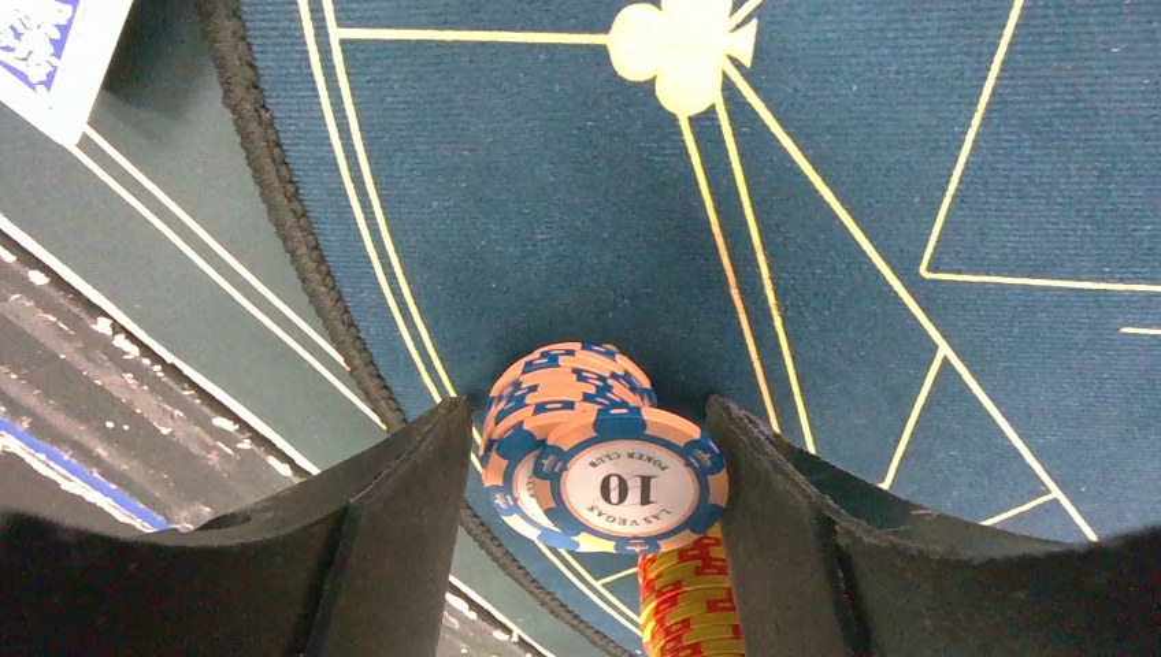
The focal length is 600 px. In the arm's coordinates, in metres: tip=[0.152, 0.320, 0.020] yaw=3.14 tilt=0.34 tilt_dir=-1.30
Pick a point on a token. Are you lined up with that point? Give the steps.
Token: at (630, 486)
Going straight down, the gripper lands at: (583, 441)
Offset right in the picture ≈ 0.012 m
Offset up in the picture ≈ 0.009 m (measured parallel to the ground, though from here the point appears below the landing spot)
Picture right, in the arm's axes = (cos(yaw), sin(yaw)) = (cos(3.14), sin(3.14)) = (-1.000, 0.002)
Picture up, in the arm's axes = (-sin(yaw), cos(yaw)) = (-0.002, -1.000)
Move = offset right × picture right + offset up × picture up = 0.012 × (-1.000, 0.002) + 0.009 × (-0.002, -1.000) = (-0.012, -0.009) m
Goal = tip + move = (0.152, 0.320) + (-0.012, -0.009) = (0.140, 0.311) m
Length of the move = √((-0.012)² + (-0.009)²) = 0.015 m
Lined up (within 0.02 m)? 0.015 < 0.02, so yes
